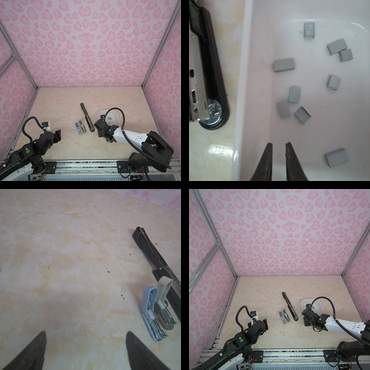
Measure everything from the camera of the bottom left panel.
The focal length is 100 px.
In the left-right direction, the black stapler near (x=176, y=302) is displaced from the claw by 22.6cm right.
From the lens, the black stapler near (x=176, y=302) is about 24.9cm away.
